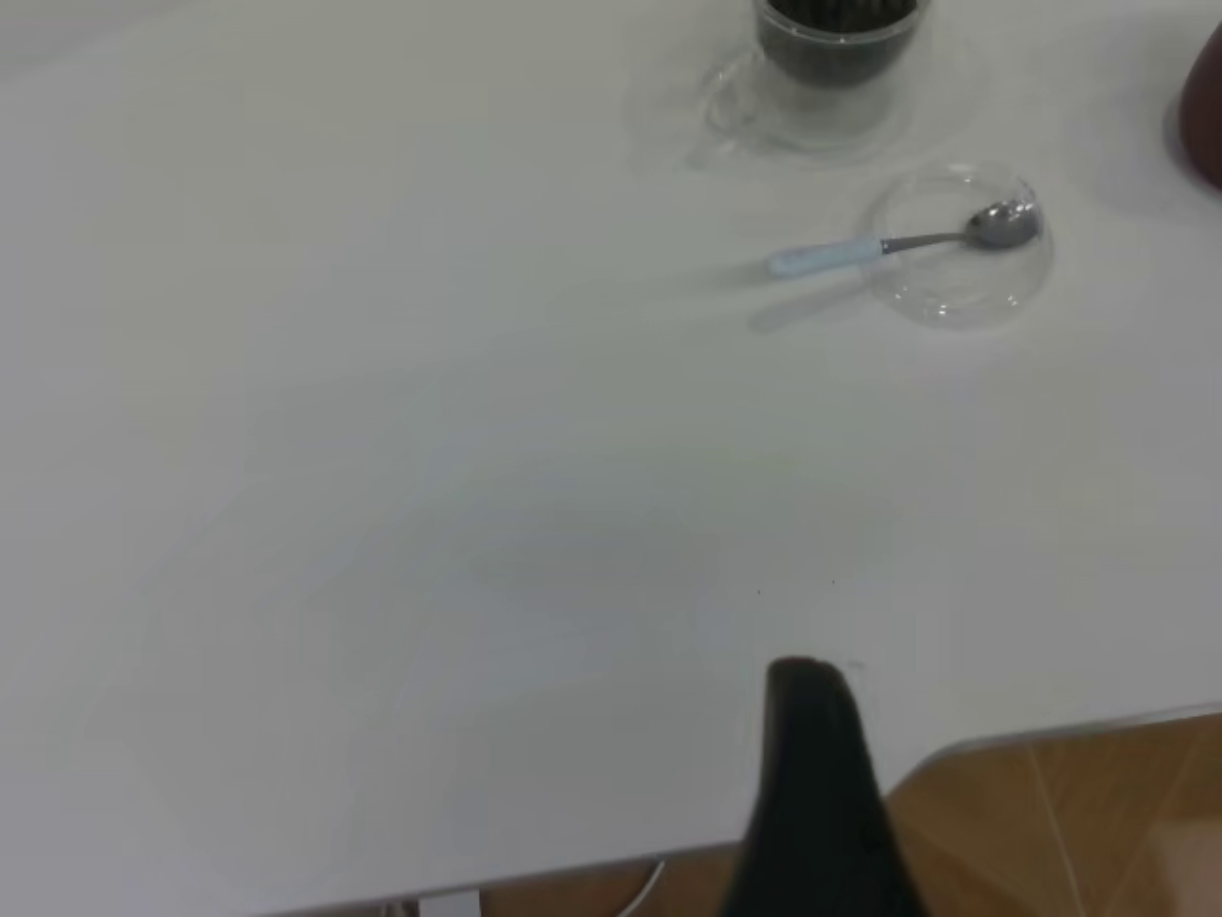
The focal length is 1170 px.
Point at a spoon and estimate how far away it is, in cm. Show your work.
Position in the image: (1007, 224)
Opposite edges: (768, 265), (1039, 220)
Span in the image = sqrt((1039 - 768)^2 + (265 - 220)^2) = 275 px
Actual span: about 13.1 cm
Depth = focal length * actual span / span in the image = 1170 * 13.1 / 275 = 55.7 cm
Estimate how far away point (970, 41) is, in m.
0.616
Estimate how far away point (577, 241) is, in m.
0.570
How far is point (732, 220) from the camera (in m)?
0.573
